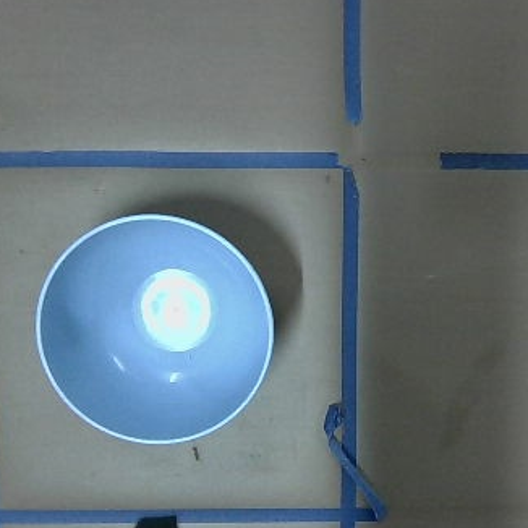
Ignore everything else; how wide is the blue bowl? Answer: About 5.2 inches.
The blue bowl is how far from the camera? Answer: 18.3 inches.
